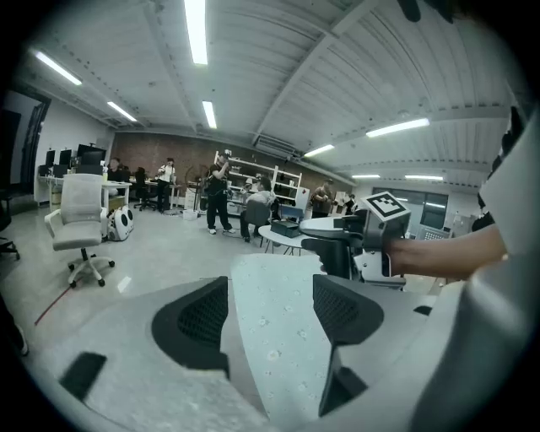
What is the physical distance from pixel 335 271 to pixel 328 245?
0.05 m

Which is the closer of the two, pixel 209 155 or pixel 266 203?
pixel 266 203

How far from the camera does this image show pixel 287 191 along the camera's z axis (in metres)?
4.74

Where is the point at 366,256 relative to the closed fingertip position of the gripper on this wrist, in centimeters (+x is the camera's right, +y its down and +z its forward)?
(13.0, 0.7, 4.0)

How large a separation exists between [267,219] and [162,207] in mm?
3204

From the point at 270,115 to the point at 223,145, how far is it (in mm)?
2381

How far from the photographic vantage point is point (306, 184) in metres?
5.18

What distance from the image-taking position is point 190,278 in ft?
3.56

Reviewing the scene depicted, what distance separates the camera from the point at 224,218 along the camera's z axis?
2.52 meters

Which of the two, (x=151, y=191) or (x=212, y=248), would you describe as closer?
(x=212, y=248)

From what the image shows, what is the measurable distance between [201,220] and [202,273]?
2.16 meters

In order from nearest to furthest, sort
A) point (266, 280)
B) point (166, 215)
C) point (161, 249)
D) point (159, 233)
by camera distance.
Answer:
point (266, 280) < point (161, 249) < point (159, 233) < point (166, 215)

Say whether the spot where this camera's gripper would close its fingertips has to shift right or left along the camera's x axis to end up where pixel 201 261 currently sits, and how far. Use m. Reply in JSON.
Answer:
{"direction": "left", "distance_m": 0.865}

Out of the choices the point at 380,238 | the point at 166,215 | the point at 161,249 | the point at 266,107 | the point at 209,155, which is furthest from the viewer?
the point at 209,155

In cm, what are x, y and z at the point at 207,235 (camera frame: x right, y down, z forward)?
(-115.9, 40.5, 224.9)

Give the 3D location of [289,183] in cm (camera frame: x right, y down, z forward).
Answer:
(74.7, -113.3, 453.9)

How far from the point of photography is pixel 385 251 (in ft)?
0.47

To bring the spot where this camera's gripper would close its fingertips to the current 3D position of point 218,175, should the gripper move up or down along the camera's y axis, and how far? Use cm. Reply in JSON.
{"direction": "up", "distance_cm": 77.4}

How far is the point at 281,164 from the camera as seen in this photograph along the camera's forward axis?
15.454 ft

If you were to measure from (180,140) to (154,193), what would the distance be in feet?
6.75

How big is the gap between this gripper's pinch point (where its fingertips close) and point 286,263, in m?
0.47

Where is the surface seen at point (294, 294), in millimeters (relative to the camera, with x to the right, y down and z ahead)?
(78, 254, 362)

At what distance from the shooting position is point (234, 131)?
3.67m

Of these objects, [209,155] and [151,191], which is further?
[209,155]

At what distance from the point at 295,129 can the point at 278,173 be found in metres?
1.64

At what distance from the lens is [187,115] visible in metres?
2.45

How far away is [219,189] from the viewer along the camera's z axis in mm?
2269
